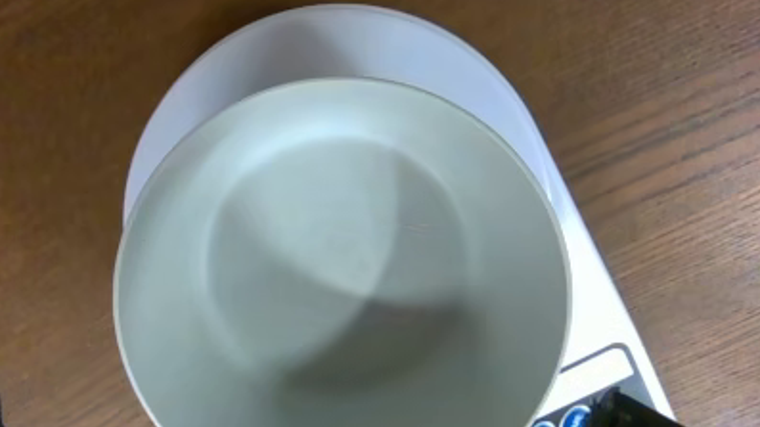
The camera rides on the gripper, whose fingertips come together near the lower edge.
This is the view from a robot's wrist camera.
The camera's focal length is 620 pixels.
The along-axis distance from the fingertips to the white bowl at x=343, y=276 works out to 0.10 metres.
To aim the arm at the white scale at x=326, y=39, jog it 0.01 metres right and 0.03 metres up.
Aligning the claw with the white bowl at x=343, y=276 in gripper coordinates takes 0.01 metres right and 0.04 metres down.
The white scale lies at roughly 0.20 metres from the camera.
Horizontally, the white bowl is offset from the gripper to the right.
